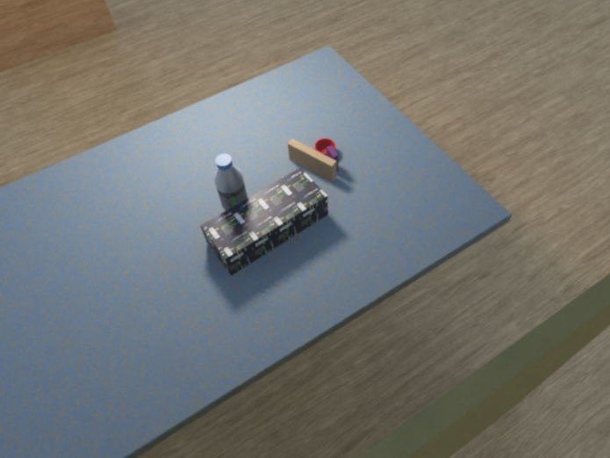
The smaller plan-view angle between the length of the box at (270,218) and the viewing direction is 58°.
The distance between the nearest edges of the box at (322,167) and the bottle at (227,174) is 15.2 cm.
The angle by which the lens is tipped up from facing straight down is 34°.
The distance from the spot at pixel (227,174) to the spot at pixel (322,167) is 23.4 cm.
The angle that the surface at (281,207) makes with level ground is 0°.
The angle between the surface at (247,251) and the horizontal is 89°.
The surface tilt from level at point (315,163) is 89°.
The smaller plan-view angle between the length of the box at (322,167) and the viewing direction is 50°.
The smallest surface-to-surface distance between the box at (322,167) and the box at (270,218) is 4.9 cm.
